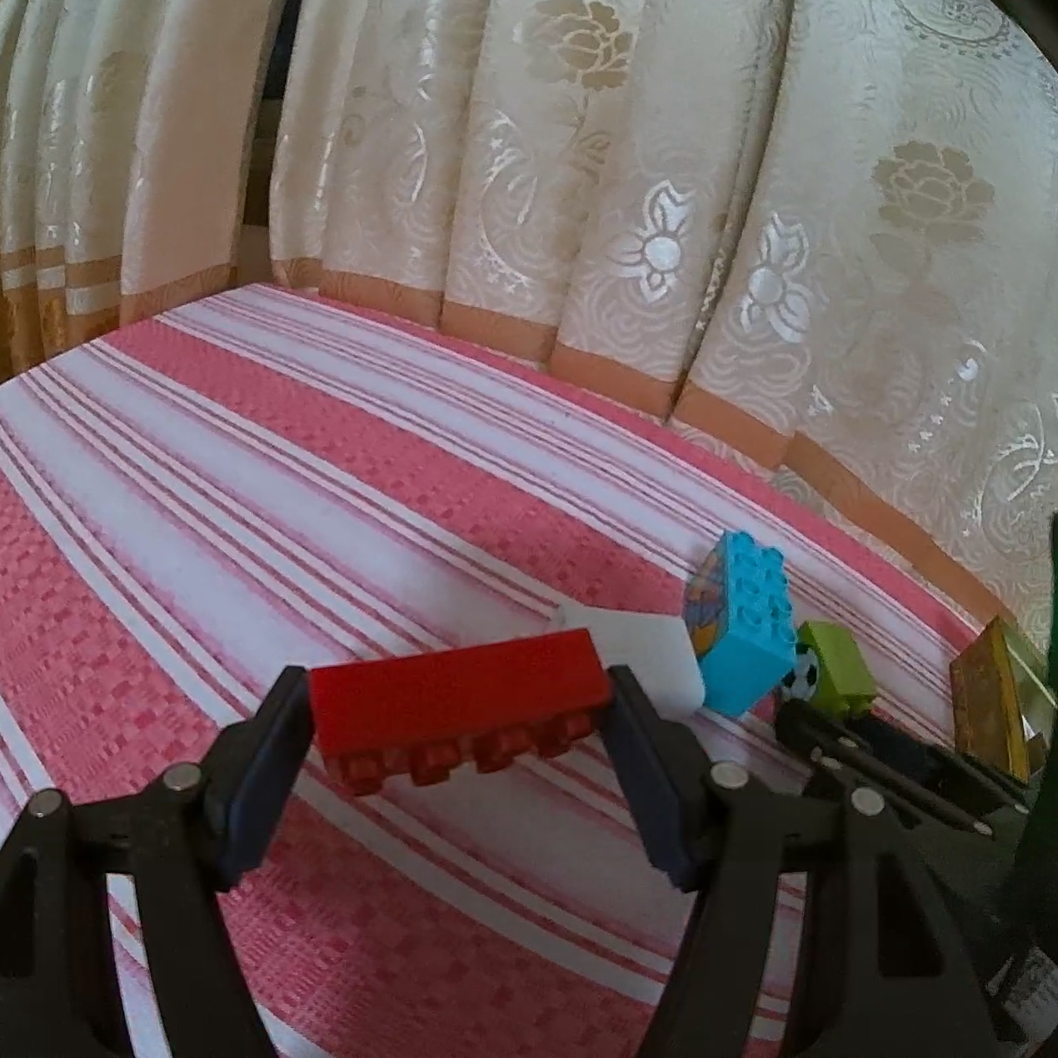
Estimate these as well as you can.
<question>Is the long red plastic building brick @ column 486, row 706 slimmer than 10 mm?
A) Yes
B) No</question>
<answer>B) No</answer>
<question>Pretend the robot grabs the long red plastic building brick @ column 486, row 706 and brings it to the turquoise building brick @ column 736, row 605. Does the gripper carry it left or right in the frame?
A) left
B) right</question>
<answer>B) right</answer>
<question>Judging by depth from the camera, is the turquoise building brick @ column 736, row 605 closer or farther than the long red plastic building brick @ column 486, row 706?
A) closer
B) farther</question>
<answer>B) farther</answer>
